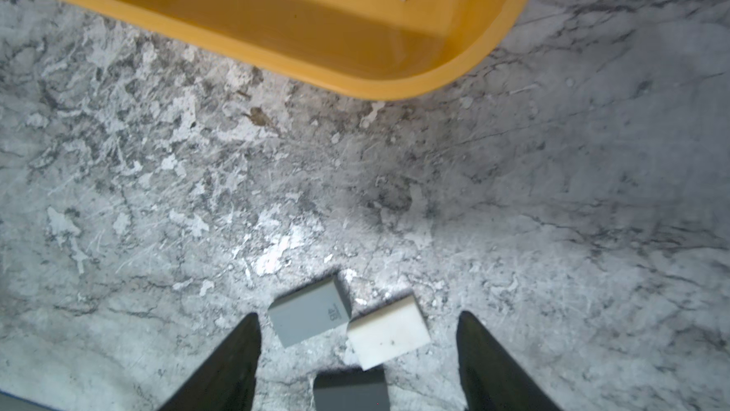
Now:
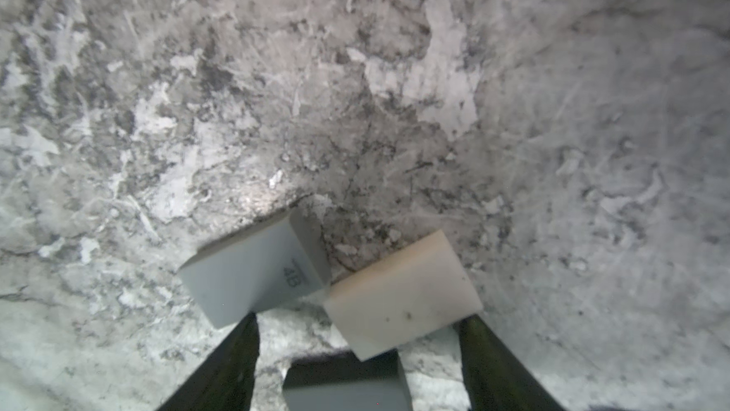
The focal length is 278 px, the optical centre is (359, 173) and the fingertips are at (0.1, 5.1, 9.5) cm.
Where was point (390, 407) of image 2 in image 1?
[377, 404]
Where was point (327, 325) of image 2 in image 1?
[343, 349]
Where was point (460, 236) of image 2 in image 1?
[422, 300]
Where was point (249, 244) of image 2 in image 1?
[312, 293]
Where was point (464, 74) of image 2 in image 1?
[426, 220]
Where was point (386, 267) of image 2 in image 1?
[382, 313]
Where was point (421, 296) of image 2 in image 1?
[400, 331]
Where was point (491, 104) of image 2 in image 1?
[438, 235]
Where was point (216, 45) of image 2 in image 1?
[310, 190]
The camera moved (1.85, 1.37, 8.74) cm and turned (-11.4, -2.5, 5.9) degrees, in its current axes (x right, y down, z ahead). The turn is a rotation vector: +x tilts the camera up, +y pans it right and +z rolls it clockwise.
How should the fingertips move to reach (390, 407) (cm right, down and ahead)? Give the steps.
Match in image 1: (377, 404)
Lens distortion: small
Corrected for the turn = (377, 404) rotated by (11.4, 2.5, -5.9) degrees = (404, 321)
Shift in y = 321 − 407 = -86 px
Pixels from centre = 321 − 173 = 148 px
Depth = (focal length × move down − pixels from centre × move ahead) ÷ shift = (278 × 1.37 − 148 × 8.74) ÷ (-86) = (380.86 − 1293.52) ÷ (-86) = -912.66 ÷ (-86) = 10.6 cm
Right of the camera ≈ 1.2 cm
Down from the camera ≈ 8.3 cm
Offset = (right, down, depth) − fingertips = (1.2, 8.3, 10.6) − (0.1, 5.1, 9.5) = (1.1, 3.2, 1.1) cm
Is that point where the fingertips would close? no
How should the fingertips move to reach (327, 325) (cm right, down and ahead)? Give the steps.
Match in image 1: (343, 349)
Lens distortion: small, but non-square pixels can throw off triangulation
Depth by eye ≈ 10.3 cm
Right of the camera ≈ -1.2 cm
Down from the camera ≈ 5.3 cm
Offset = (right, down, depth) − fingertips = (-1.2, 5.3, 10.3) − (0.1, 5.1, 9.5) = (-1.3, 0.2, 0.8) cm
Is that point where the fingertips would close? maybe
